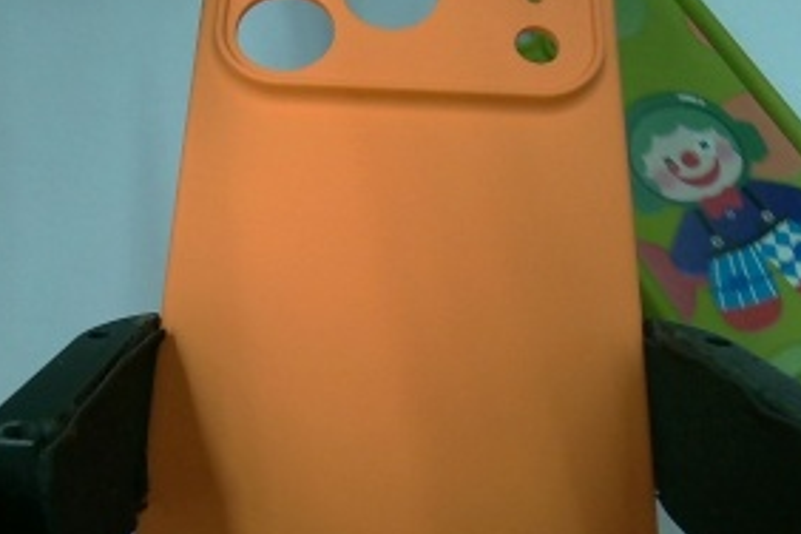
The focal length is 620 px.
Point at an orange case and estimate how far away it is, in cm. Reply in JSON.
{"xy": [404, 472], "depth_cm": 7.9}
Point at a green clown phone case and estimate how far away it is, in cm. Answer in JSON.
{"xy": [776, 262], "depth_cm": 17.2}
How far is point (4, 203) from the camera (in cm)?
18.9
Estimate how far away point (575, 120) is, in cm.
9.0
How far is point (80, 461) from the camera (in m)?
0.062
